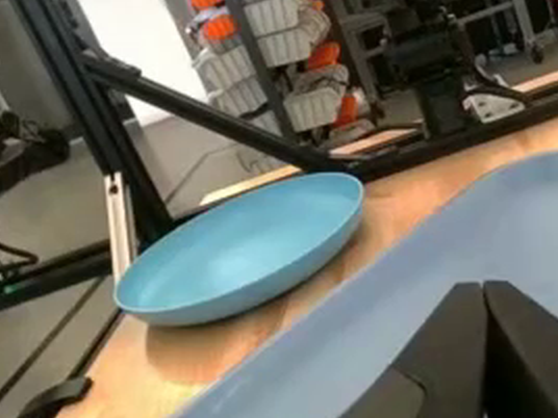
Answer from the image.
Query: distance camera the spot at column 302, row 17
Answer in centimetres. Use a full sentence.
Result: From the lens, the spot at column 302, row 17 is about 272.5 cm away.
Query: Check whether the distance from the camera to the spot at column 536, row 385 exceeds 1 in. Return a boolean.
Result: True
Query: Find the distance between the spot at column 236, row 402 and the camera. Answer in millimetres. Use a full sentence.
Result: Relative to the camera, the spot at column 236, row 402 sits at a depth of 424 mm.
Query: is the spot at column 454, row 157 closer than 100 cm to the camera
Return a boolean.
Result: True
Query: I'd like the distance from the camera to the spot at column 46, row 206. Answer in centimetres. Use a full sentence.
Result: The spot at column 46, row 206 lies at roughly 487.4 cm from the camera.
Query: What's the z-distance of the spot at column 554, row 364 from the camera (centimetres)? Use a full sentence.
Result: Looking through the camera, the spot at column 554, row 364 is about 7.1 cm away.
